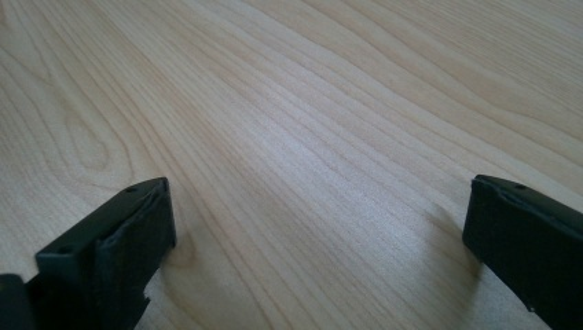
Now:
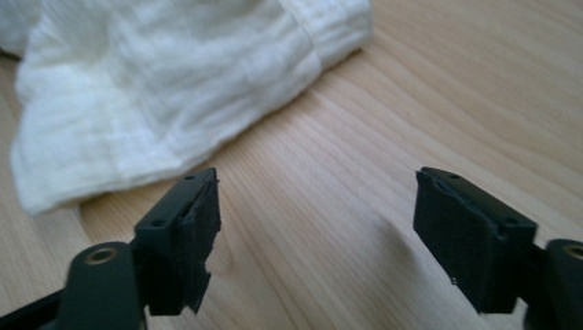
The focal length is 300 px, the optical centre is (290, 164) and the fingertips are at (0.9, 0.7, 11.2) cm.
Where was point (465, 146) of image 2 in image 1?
[453, 113]
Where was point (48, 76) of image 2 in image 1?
out of view
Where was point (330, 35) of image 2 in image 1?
out of view
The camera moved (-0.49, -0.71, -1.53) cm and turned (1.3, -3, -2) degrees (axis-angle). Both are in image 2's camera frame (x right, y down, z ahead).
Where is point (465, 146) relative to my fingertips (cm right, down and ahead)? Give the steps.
In image 1: (453, 113)
Lens distortion: small
Corrected for the turn = (453, 113) rotated by (-1.3, 3, 2) degrees = (475, 125)
Parallax in y = 125 − 146 = -21 px
Pixels from centre = 125 − 164 = -39 px
Depth = (focal length × move down − pixels from centre × move ahead) / parallax = (300 × (-0.71) − (-39) × (-1.53)) / (-21) = (-213 − 59.67) / (-21) = -272.67 / (-21) = 13.0 cm
Right of the camera = (x − centre x) × depth / focal length = (465 − 290) × 13.0 / 300 = 7.6 cm
Down from the camera = (y − centre y) × depth / focal length = (146 − 164) × 13.0 / 300 = -0.8 cm
From the fingertips = (right, down, depth) − fingertips = (7.6, -0.8, 13.0) − (0.9, 0.7, 11.2) = (6.7, -1.5, 1.8) cm
Would closing now pinch that exact spot? no
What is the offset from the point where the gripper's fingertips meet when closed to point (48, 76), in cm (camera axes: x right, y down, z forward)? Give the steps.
In image 1: out of view, so can't triangulate
Depth ≈ 12.5 cm
Right of the camera = (x − centre x) × depth / focal length = (48 − 290) × 12.5 / 300 = -10.1 cm
Down from the camera = (y − centre y) × depth / focal length = (76 − 164) × 12.5 / 300 = -3.7 cm
From the fingertips = (right, down, depth) − fingertips = (-10.1, -3.7, 12.5) − (0.9, 0.7, 11.2) = (-11.0, -4.4, 1.3) cm
Would closing now pinch that exact spot? no
